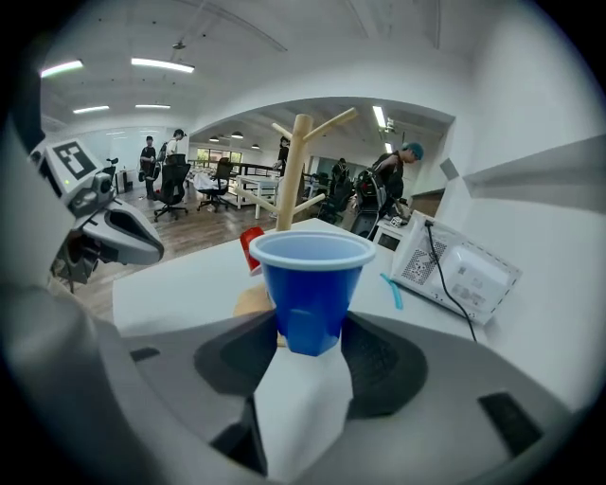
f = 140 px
Please give distance of the spot at [207, 182] from the tree near [293, 175].
(A) 3.14 metres
(B) 5.87 metres
A
Using depth, how far is the spot at [206, 210] from the blue cup near [309, 285]?
(A) 3.31 metres
(B) 1.86 metres
A
Who's farther from the camera here, the spot at [207, 182] or the spot at [323, 213]?
(A) the spot at [323, 213]
(B) the spot at [207, 182]
A
Report the depth value at the tree near [293, 175].
(A) 0.02 metres
(B) 0.04 metres
(C) 0.08 metres
(D) 0.17 metres
D
Which of these is closer to the viewer: the spot at [333, 134] or the blue cup near [309, 285]?
(A) the spot at [333, 134]
(B) the blue cup near [309, 285]
B
Which one is closer up, the spot at [222, 138] or the spot at [189, 199]?
(A) the spot at [222, 138]
(B) the spot at [189, 199]
B
I need to know if the spot at [206, 210] is closer than 1.1 metres to the camera.
(A) No
(B) Yes
A
Quick one: depth of the spot at [345, 221]?
(A) 1.11 metres
(B) 2.12 metres
(C) 4.04 metres
(D) 0.59 metres
C
